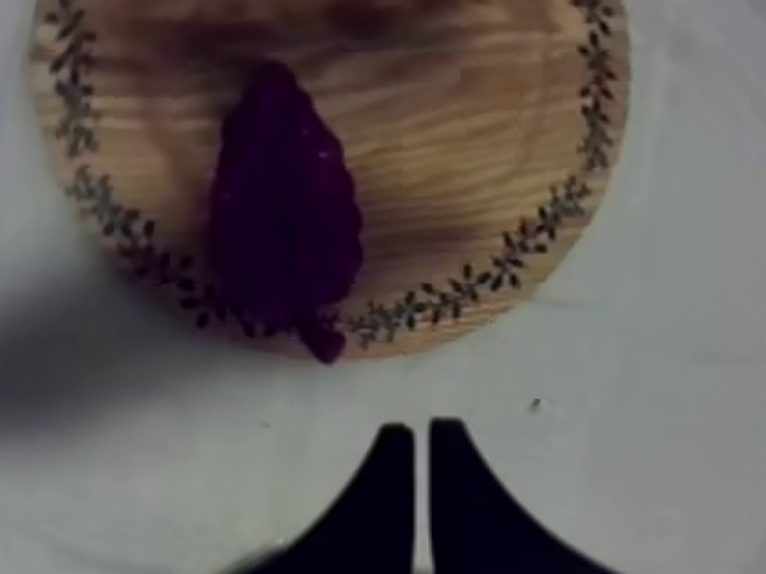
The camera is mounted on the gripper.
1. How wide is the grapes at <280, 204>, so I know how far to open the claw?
Around 6.4 cm across.
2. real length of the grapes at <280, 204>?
It comes to about 10.1 cm.
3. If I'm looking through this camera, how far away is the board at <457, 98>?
The camera is 33.4 cm from the board at <457, 98>.
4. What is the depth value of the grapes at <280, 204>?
I'd estimate 26.9 cm.
